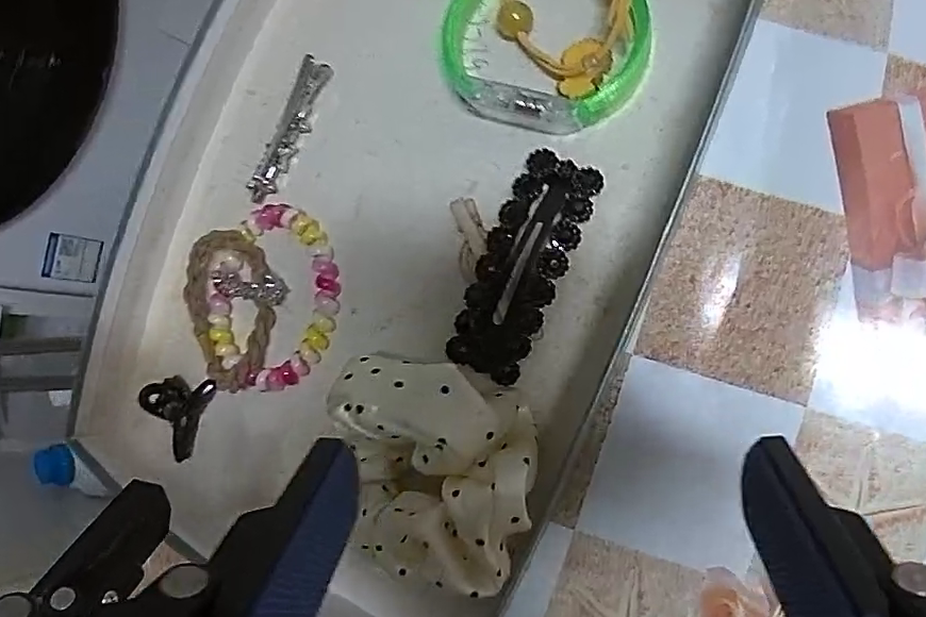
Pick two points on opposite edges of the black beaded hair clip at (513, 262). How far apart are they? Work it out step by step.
Real size: about 2.7 cm
Endpoints: (485, 249), (555, 281)
Size in pixels = sqrt((555 - 485)^2 + (281 - 249)^2) = 77 px
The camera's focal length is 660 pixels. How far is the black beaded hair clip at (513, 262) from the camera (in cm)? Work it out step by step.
Depth = focal length * real size / size in pixels = 660 * 2.7 / 77 = 23.1 cm
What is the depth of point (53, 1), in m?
0.627
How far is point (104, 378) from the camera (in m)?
0.255
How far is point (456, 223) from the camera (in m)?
0.239
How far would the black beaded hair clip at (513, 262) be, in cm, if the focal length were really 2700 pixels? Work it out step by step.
Depth = focal length * real size / size in pixels = 2700 * 2.7 / 77 = 94.7 cm
